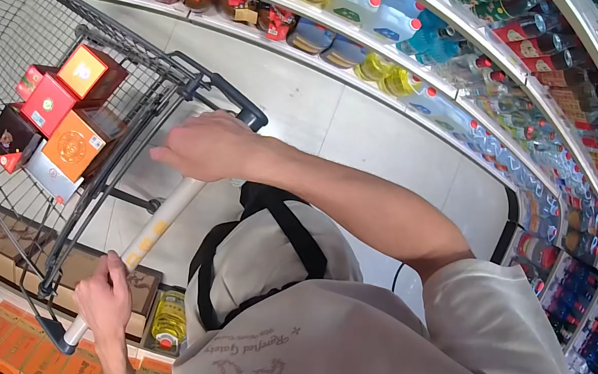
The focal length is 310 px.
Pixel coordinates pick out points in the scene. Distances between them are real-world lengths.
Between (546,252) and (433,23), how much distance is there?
4.858 ft

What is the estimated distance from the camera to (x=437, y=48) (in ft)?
2.73

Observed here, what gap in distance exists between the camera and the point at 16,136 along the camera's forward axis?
1.508ft

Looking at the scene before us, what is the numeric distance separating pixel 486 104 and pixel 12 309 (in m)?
1.89

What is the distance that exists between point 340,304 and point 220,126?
0.22 metres

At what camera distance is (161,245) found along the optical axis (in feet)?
4.57

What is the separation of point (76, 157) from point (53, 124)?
10.0 cm

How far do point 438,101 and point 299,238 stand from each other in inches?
37.81

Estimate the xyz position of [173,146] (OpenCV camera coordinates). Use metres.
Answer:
(-0.138, -0.046, 0.327)

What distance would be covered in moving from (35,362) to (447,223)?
1114 mm

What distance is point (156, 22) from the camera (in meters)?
1.09

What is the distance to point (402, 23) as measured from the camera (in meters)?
0.76

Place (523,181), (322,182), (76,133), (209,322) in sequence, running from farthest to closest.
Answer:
1. (523,181)
2. (76,133)
3. (209,322)
4. (322,182)

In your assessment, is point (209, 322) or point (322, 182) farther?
point (209, 322)

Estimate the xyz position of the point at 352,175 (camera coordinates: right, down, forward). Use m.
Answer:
(0.055, -0.012, 0.315)

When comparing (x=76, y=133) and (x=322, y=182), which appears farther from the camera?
(x=76, y=133)

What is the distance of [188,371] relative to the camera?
0.24 meters

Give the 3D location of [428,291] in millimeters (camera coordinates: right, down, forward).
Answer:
(134, 102, 285)

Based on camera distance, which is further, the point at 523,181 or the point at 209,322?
the point at 523,181

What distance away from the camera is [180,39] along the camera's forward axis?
114.3 cm

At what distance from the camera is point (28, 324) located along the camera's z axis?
0.69 m

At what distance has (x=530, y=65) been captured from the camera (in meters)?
0.64

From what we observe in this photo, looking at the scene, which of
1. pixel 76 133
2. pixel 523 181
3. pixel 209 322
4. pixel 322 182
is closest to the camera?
pixel 322 182
